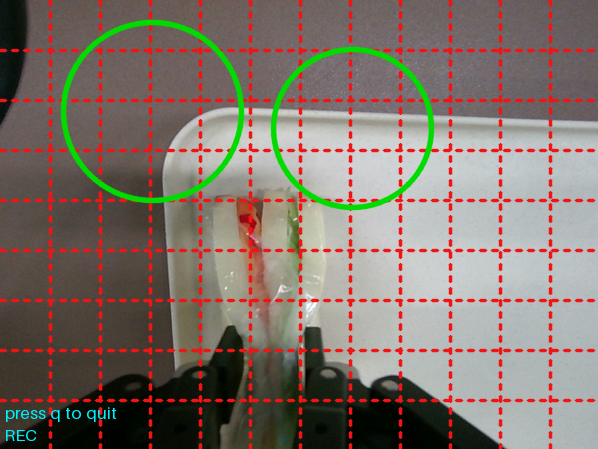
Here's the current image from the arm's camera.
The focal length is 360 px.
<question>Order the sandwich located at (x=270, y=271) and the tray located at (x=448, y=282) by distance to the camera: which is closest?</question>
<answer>The sandwich.</answer>
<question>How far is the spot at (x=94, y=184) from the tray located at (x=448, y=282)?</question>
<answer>~19.3 centimeters.</answer>
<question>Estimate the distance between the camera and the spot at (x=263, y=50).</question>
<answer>~17.0 centimeters.</answer>
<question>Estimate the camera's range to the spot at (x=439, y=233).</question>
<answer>~19.2 centimeters.</answer>
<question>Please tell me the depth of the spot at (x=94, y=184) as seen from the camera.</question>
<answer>~18.3 centimeters.</answer>
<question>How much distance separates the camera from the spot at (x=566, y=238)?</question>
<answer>~19.5 centimeters.</answer>
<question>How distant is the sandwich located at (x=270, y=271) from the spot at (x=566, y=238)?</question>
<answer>~16.4 centimeters.</answer>
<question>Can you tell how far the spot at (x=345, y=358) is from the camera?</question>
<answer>~20.7 centimeters.</answer>
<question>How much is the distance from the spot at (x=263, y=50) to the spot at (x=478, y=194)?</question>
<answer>~13.0 centimeters.</answer>
